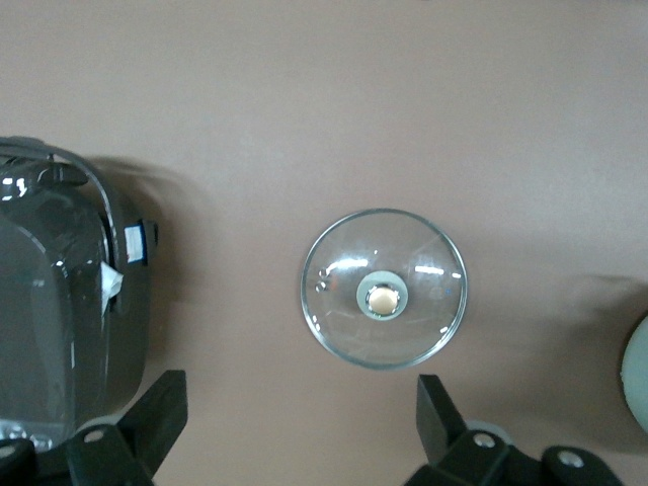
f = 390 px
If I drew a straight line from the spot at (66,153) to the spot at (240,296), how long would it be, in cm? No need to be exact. 29 cm.
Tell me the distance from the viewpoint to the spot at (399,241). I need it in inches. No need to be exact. 22 in.
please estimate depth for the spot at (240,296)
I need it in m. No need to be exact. 0.60 m.
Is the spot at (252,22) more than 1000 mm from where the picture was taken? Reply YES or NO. NO.
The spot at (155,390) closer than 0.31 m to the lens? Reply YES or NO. YES.
